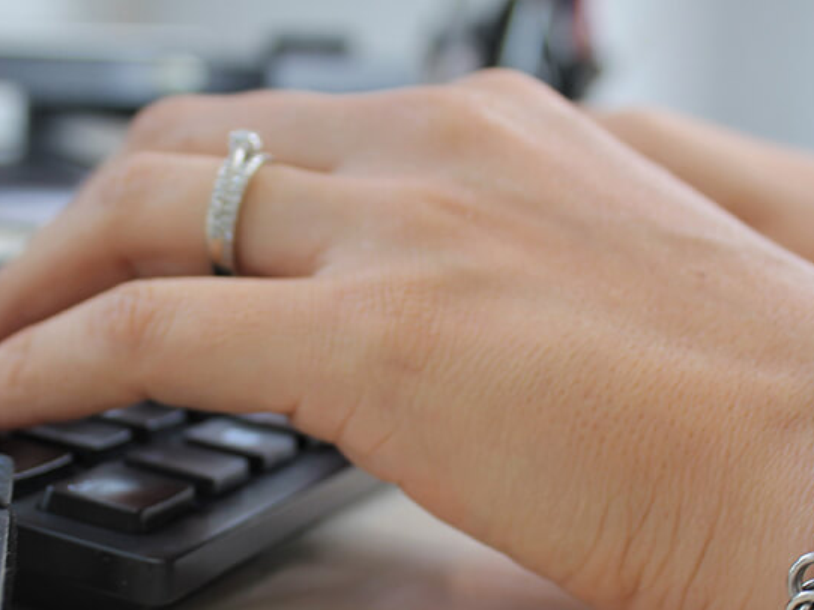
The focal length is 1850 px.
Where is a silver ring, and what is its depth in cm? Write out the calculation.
Location: (232, 197)
Opposite edges: (212, 272), (248, 129)
Size in pixels = √((248 − 212)² + (272 − 129)²) = 147 px
Actual size ≈ 2.1 cm
Depth = focal length × actual size / size in pixels = 1850 × 2.1 / 147 = 26.4 cm
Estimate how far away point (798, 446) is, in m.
0.23
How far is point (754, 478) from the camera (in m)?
0.23
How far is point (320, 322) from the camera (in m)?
0.25
